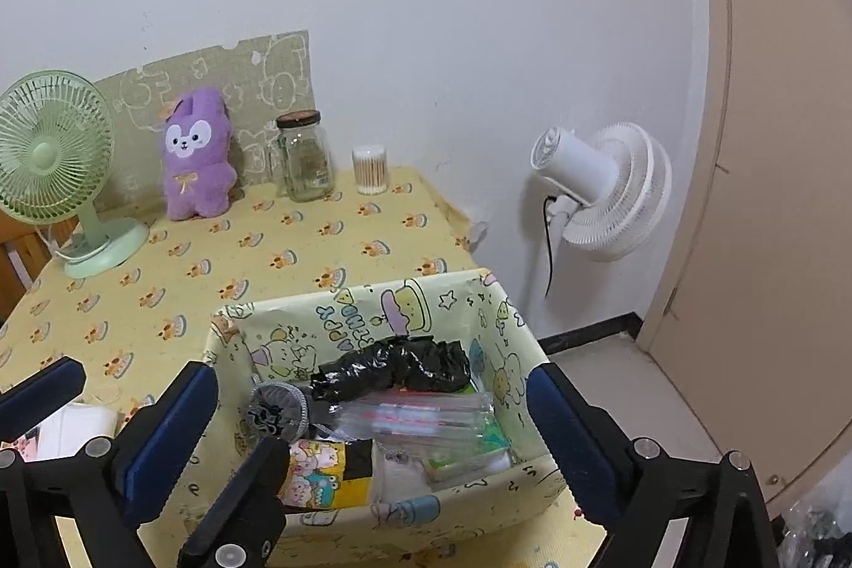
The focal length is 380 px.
Query: length the black plastic bag @ [420, 364] please
Answer in a sentence.
Result: End to end, the black plastic bag @ [420, 364] spans about 103 mm.
Query: Depth of the black plastic bag @ [420, 364] from the viewer? Answer in a sentence.
Result: Along the camera's viewing axis, the black plastic bag @ [420, 364] is 240 mm out.
